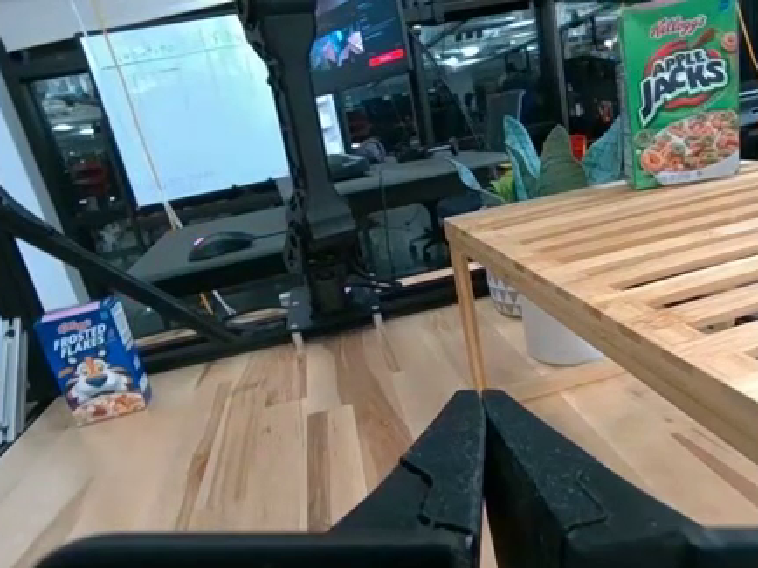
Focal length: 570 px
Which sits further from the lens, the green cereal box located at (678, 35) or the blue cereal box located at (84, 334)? The blue cereal box.
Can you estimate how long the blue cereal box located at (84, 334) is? Around 0.124 metres.
